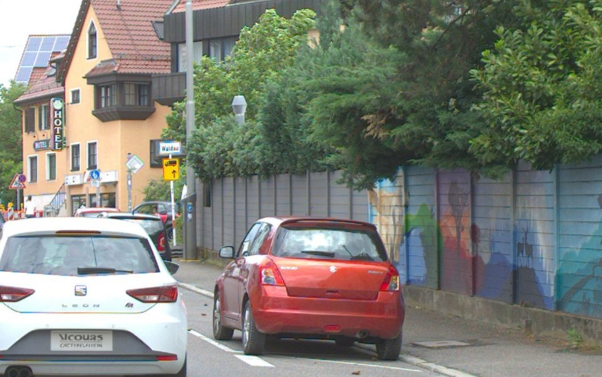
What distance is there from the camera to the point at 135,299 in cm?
1464

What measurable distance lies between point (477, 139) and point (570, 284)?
202 cm

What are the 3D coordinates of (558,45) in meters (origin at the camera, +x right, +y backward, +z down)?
(2.89, -22.59, -1.60)

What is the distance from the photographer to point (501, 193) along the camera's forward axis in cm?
2627

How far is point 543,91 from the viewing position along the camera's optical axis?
22.3 m

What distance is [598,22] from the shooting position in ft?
70.2

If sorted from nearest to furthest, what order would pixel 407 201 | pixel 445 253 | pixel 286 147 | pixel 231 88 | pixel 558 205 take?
1. pixel 558 205
2. pixel 445 253
3. pixel 407 201
4. pixel 286 147
5. pixel 231 88

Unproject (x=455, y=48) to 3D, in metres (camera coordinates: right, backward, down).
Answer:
(2.00, -25.91, -1.79)

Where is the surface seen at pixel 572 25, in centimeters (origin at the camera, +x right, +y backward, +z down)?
(307, -2270, -182)

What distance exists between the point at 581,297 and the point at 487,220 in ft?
12.9

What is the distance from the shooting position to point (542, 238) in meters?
24.6

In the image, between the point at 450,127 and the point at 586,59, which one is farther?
the point at 450,127

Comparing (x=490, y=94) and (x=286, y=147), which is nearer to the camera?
(x=490, y=94)

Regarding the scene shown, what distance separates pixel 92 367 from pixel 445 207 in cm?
1507

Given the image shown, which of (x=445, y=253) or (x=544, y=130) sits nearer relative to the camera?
(x=544, y=130)

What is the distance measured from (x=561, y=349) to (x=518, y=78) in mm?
3075

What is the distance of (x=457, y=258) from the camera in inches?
1117

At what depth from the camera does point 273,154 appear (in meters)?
41.7

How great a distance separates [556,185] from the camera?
2412 cm

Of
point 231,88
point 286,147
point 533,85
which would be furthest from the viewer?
point 231,88

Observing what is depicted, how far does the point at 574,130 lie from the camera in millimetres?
21561

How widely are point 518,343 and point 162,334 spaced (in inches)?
358

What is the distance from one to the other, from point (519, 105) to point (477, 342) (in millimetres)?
2930
